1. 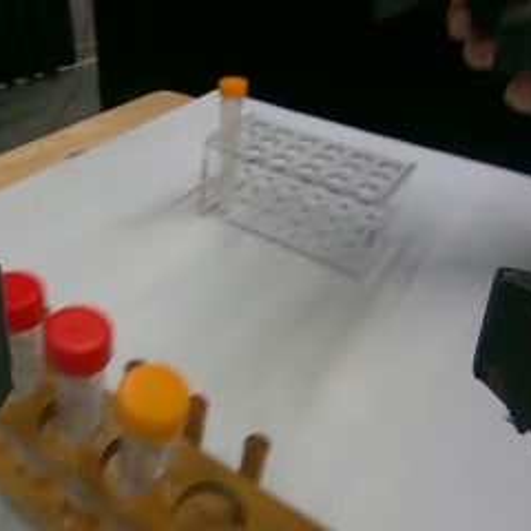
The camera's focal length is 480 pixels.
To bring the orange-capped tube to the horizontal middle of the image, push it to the right.
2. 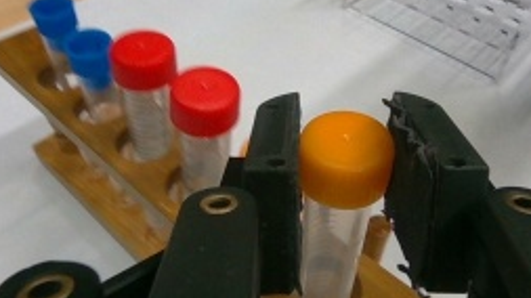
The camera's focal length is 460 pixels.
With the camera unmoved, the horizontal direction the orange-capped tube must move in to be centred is left.
